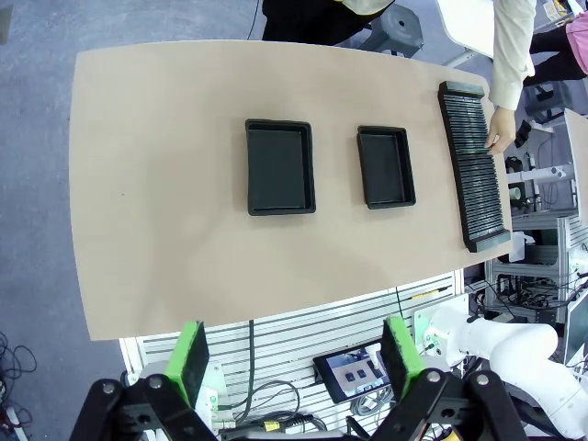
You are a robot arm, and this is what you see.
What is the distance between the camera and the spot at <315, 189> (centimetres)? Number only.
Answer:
69.9
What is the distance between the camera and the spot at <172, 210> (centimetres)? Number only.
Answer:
60.1
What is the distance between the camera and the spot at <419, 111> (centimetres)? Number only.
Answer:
80.3
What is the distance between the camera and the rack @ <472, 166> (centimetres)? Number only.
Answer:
84.0
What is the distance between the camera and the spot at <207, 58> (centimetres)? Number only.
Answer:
62.3
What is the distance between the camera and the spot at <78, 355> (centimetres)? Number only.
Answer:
123.2
